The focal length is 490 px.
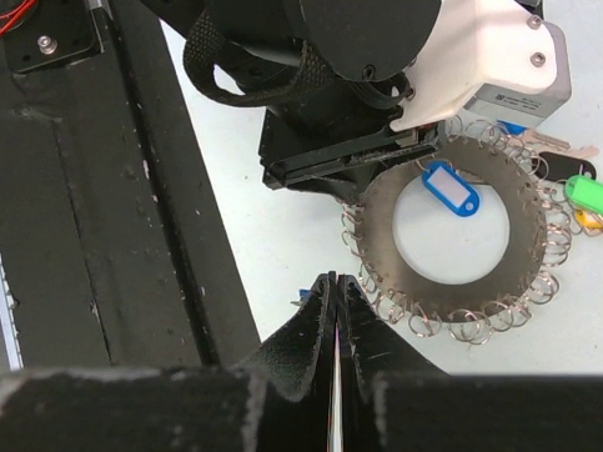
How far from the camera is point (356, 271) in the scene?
349 millimetres

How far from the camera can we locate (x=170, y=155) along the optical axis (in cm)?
38.7

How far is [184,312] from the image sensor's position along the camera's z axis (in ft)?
1.151

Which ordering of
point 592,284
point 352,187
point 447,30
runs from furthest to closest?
point 592,284
point 352,187
point 447,30

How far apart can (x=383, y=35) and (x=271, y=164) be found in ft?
0.404

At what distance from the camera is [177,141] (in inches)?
15.34

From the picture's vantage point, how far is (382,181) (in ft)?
1.177

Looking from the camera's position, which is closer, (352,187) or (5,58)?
(352,187)

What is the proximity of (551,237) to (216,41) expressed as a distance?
0.281 metres

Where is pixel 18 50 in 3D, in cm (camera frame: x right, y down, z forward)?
(-22.9, -14.2, 41.2)

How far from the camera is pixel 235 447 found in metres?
0.032

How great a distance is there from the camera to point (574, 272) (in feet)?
1.101

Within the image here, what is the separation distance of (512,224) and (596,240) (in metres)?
0.063

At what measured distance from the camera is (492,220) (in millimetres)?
349

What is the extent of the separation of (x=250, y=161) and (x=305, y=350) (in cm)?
30.0

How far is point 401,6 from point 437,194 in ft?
0.728

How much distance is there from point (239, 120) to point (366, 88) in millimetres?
201

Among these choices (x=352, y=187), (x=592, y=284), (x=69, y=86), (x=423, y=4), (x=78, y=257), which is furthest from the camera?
(x=69, y=86)

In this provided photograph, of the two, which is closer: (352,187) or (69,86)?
(352,187)

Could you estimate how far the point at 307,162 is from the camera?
25.4 cm

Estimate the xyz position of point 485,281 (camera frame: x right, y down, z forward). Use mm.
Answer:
(131, 40, 339)

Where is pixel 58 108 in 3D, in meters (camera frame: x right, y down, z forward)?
(-0.190, -0.093, 0.397)

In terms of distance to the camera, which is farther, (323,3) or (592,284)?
(592,284)
